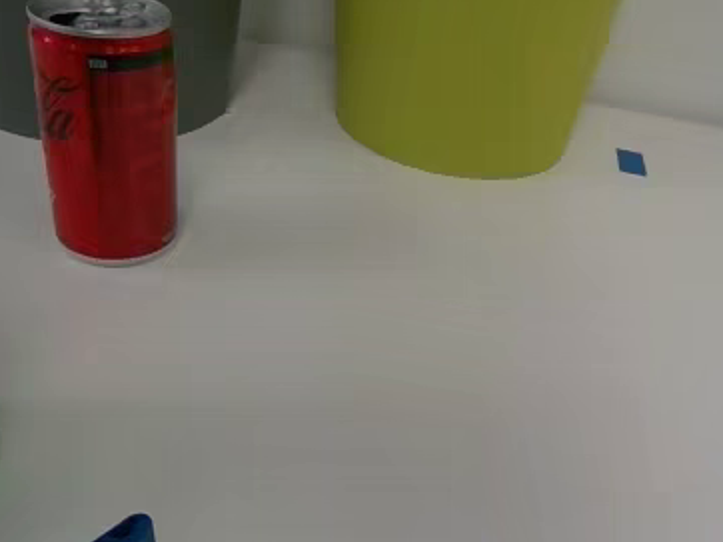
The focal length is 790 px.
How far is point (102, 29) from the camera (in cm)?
29.5
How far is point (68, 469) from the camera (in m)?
0.253
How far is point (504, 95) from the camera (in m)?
0.434
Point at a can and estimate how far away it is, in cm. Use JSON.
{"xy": [108, 125], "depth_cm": 30.4}
